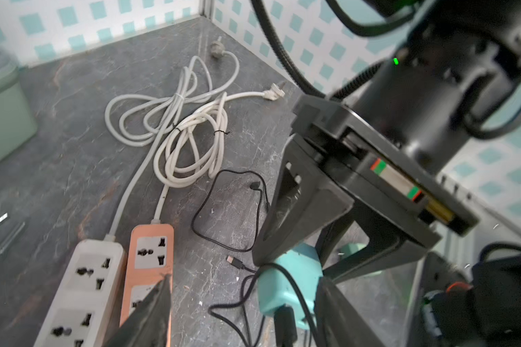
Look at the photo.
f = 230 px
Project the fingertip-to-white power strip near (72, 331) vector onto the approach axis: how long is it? About 6.3 cm
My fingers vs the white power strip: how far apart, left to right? Left by 15.6 cm
